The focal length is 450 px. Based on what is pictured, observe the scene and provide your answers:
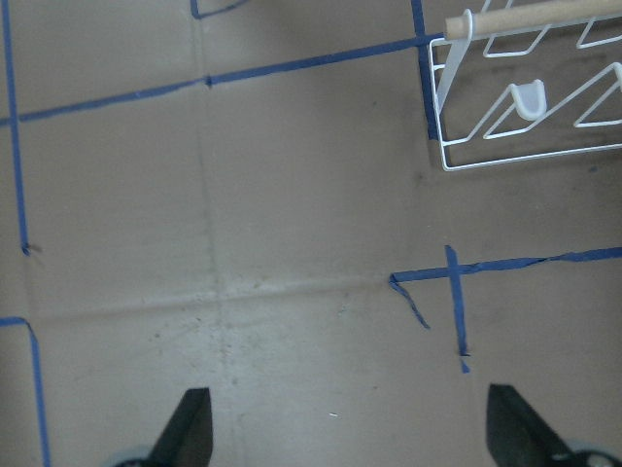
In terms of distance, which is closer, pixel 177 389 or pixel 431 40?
pixel 431 40

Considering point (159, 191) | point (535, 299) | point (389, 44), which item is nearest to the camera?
point (535, 299)

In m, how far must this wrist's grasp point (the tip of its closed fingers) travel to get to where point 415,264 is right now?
0.320

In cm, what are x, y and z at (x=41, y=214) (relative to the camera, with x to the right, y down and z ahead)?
(-32.5, -2.3, 53.9)

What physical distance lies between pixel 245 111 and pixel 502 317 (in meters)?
0.346

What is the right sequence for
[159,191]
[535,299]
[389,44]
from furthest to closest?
[159,191] > [389,44] > [535,299]

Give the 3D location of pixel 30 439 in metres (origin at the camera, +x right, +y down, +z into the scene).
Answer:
(-0.337, 0.245, 0.534)

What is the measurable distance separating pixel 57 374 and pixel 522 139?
1.893 ft

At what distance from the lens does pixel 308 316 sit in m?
0.482

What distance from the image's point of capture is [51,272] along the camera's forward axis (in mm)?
535

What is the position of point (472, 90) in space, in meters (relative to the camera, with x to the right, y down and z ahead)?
(0.162, -0.145, 0.459)

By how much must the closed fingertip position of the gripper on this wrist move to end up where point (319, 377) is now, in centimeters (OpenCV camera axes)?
(-0.5, 9.4, 31.8)

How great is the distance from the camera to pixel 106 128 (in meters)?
0.528

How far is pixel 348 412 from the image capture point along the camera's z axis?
0.472m

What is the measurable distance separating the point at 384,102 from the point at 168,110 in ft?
0.797

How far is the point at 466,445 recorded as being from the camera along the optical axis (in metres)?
0.451

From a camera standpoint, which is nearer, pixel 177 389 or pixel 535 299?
pixel 535 299

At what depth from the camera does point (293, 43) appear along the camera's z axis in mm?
494

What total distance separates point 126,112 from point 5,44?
0.192 m

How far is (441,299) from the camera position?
1.508ft

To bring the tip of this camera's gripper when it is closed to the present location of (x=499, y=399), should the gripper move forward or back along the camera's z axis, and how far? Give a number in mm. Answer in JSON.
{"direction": "back", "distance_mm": 25}

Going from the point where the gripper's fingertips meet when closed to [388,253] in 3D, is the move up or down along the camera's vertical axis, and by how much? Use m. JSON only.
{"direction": "up", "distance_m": 0.037}

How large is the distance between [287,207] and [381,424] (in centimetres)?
24.7

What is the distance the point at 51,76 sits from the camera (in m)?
0.542

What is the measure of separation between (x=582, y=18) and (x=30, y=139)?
575 millimetres

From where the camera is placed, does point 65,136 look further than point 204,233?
Yes

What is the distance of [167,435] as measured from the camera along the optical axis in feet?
0.382
